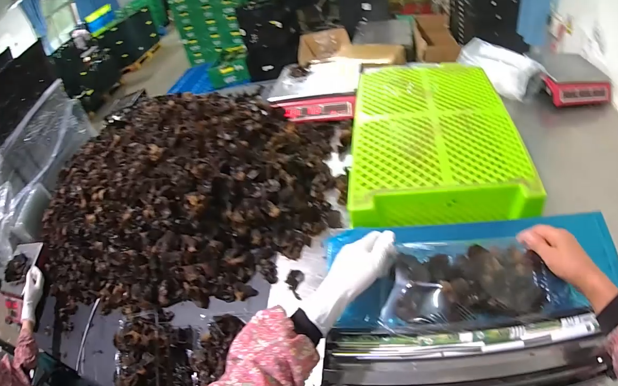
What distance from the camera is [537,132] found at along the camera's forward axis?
85.0 cm

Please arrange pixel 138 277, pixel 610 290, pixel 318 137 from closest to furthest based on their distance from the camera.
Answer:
pixel 610 290 → pixel 138 277 → pixel 318 137

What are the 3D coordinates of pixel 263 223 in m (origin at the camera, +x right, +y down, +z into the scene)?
(-0.109, 0.070, 0.769)

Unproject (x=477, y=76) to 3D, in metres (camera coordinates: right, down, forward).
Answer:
(0.455, -0.333, 0.780)

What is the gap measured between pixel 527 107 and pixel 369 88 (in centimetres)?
60.7

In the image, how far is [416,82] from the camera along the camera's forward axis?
81.9 centimetres

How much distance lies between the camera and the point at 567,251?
0.328 metres

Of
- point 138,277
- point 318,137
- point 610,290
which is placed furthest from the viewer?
point 318,137

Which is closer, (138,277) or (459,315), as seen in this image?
(459,315)

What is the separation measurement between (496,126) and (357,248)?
457mm

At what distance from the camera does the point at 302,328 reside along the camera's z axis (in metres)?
0.362

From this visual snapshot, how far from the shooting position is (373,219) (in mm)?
579

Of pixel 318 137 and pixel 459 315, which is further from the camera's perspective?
pixel 318 137

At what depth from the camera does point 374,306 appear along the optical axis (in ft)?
1.365

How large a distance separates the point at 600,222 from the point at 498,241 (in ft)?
0.704

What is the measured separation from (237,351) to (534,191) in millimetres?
547

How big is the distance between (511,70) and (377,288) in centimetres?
88.8

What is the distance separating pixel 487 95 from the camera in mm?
703

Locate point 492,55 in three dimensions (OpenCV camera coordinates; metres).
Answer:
(0.608, -0.490, 0.928)

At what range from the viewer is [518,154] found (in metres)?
0.559

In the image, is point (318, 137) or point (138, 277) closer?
point (138, 277)

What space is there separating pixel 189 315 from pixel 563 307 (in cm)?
74.4

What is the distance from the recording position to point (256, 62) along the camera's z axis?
9.749 ft
